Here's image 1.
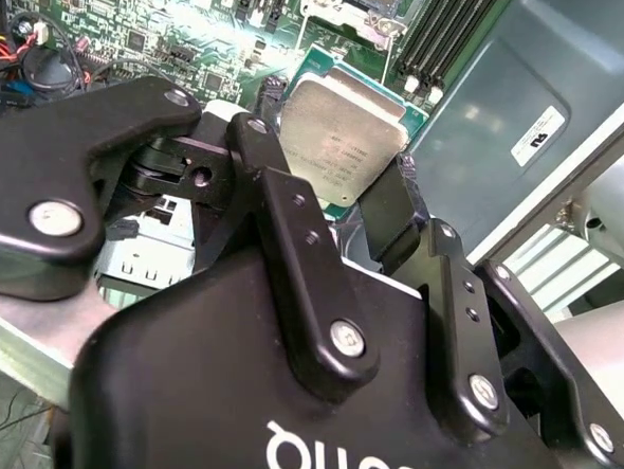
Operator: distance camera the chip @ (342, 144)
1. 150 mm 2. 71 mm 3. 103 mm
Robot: 1
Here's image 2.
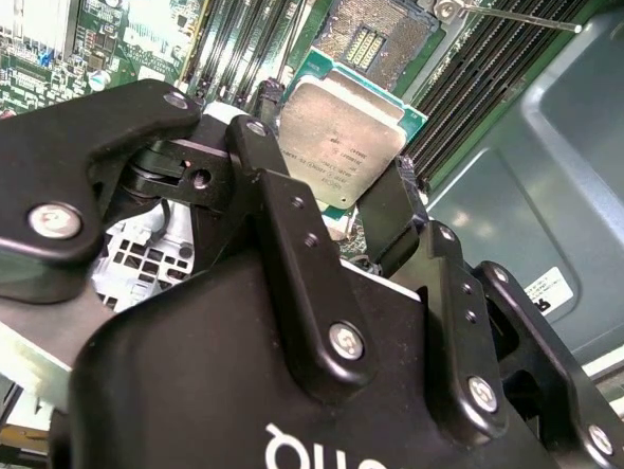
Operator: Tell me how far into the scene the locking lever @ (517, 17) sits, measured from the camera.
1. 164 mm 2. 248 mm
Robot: 1
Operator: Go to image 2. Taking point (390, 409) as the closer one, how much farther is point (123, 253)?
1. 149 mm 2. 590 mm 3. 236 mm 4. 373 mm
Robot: 3
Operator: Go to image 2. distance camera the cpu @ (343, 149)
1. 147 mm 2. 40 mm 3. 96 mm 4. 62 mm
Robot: 1
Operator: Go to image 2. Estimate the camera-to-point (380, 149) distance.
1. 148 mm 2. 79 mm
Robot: 1
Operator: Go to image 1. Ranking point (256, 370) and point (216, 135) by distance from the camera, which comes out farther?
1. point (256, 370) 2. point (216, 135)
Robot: 2
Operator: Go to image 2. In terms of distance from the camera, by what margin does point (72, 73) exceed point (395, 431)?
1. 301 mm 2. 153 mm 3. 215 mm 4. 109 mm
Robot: 2
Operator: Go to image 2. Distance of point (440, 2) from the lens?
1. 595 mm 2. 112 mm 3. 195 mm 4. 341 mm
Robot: 3
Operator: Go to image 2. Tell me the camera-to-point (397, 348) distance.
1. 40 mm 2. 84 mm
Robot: 2
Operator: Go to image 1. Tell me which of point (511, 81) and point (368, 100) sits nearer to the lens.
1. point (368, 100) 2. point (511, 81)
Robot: 1
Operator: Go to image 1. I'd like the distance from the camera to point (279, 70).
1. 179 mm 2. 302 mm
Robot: 2
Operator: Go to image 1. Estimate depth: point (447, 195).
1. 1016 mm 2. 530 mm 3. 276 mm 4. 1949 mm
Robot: 3
